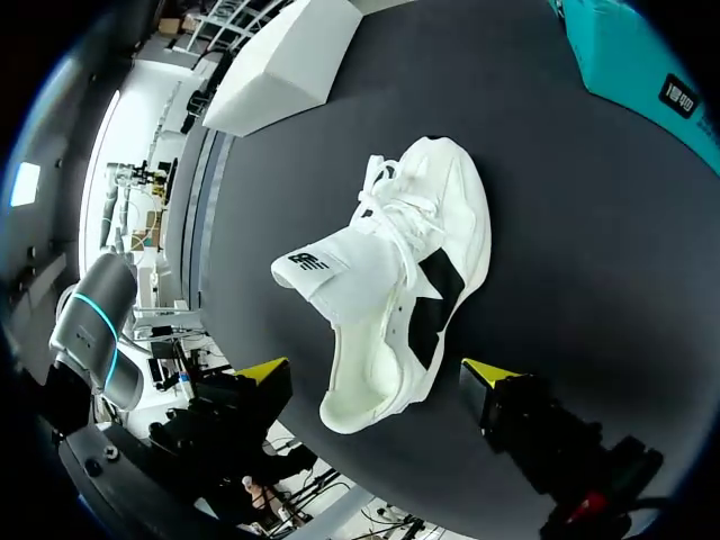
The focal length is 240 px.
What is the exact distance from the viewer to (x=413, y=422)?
10.38 inches

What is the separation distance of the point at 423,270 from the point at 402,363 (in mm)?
73

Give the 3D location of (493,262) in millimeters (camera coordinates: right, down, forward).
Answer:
(116, -14, 213)

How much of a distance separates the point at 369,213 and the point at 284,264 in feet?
0.265

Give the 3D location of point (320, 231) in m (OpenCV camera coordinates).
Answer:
(-0.083, -0.068, 0.341)

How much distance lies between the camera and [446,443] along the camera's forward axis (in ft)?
0.781

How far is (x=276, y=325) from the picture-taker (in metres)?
0.419

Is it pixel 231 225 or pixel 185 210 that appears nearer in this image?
pixel 231 225

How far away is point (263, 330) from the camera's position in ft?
1.471

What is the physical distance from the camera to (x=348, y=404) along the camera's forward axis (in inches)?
7.49

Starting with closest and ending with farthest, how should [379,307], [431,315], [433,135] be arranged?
[379,307] < [431,315] < [433,135]

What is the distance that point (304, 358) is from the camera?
1.228 ft

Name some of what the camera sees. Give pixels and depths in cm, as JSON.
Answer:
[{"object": "white shoe", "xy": [395, 297], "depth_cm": 15.8}]

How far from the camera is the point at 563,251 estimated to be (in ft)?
0.564

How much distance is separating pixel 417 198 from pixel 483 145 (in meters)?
0.120

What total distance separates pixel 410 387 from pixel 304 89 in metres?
0.441

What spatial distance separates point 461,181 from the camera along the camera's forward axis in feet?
0.590
